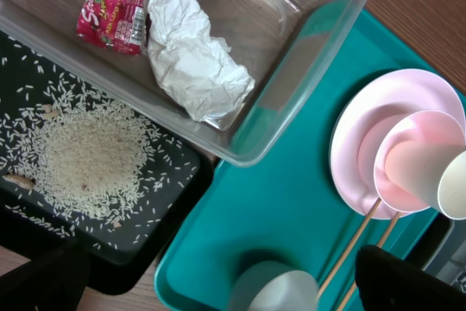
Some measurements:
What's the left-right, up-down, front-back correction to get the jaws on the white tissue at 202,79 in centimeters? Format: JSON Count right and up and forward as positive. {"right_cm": -1.9, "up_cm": 2.3, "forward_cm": 19.0}
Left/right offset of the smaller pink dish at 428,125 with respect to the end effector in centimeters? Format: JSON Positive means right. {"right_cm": 24.3}
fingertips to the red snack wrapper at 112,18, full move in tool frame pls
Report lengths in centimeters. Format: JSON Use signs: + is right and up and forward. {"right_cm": -10.2, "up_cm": 7.3, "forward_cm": 21.5}
